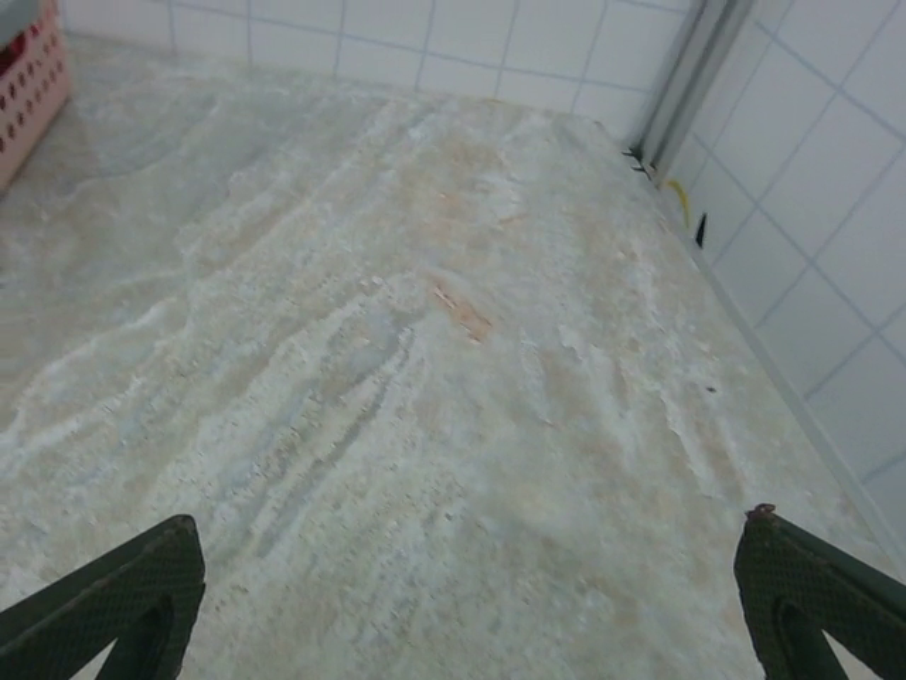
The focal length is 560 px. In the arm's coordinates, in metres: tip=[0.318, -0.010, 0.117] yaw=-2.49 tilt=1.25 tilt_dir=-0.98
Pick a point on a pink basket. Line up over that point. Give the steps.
Pink basket: at (36, 77)
Spot straight below the gripper: below the picture
Error right in the picture ≈ -0.242 m
Error up in the picture ≈ 0.296 m
Picture right, in the arm's axes = (cos(yaw), sin(yaw)) = (cos(-2.49), sin(-2.49)) = (-0.795, -0.606)
Picture up, in the arm's axes = (-sin(yaw), cos(yaw)) = (0.606, -0.795)
Move = error right · picture right + error up · picture up = -0.242 · (-0.795, -0.606) + 0.296 · (0.606, -0.795) = (0.372, -0.089) m
Target = tip + move = (0.318, -0.010) + (0.372, -0.089) = (0.690, -0.099) m
Length of the move = √(0.372² + (-0.089)²) = 0.382 m
Lined up before moving (within 0.02 m)? 0.382 ≥ 0.02, so no
